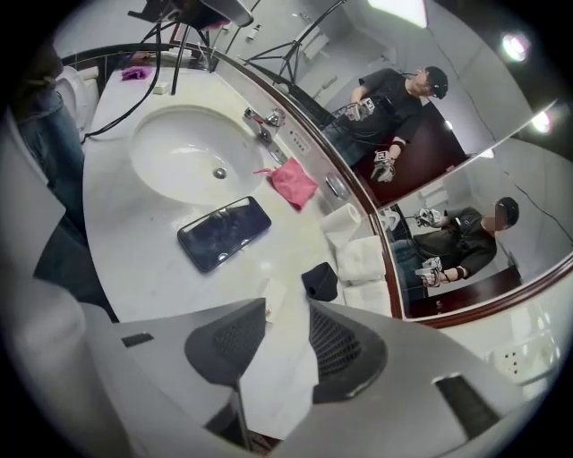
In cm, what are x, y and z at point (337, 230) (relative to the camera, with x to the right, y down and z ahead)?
(14.5, -0.5, 37.7)

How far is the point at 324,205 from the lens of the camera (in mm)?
474

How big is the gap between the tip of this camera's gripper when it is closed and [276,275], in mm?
156

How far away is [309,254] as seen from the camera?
334 mm

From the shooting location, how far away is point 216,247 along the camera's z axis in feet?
0.661

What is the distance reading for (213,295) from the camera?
18.1 centimetres

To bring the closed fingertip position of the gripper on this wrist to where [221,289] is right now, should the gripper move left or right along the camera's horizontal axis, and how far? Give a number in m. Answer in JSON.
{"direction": "left", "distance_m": 0.098}

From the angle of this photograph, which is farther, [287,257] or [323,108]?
[323,108]

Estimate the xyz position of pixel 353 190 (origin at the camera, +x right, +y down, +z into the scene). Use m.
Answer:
(0.219, -0.138, 0.418)

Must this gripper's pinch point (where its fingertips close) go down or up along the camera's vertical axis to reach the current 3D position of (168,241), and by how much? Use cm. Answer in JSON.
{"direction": "up", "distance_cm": 3.8}

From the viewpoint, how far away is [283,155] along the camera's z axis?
44.1 cm

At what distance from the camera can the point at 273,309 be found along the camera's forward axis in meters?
0.205

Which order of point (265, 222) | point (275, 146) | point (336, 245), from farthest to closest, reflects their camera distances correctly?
point (275, 146), point (336, 245), point (265, 222)

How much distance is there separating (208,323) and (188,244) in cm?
16.0

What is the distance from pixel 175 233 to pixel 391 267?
1.680 feet

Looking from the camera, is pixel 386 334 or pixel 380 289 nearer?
pixel 386 334

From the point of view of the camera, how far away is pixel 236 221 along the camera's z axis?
0.239 meters

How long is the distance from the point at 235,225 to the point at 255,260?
7.4 centimetres

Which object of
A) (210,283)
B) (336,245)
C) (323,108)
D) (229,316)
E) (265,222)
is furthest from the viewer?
(323,108)

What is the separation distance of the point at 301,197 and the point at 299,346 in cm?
36.7

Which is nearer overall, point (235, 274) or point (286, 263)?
point (235, 274)

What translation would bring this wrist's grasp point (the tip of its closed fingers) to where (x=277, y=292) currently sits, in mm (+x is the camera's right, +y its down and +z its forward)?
(-10, 53, 115)

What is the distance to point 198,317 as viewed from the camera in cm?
6.4

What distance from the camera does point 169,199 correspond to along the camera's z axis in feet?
0.618

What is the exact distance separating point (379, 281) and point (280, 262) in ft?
0.931

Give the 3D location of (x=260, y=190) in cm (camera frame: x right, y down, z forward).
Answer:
(-6.7, -10.4, 32.2)

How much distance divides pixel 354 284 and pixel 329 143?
461 millimetres
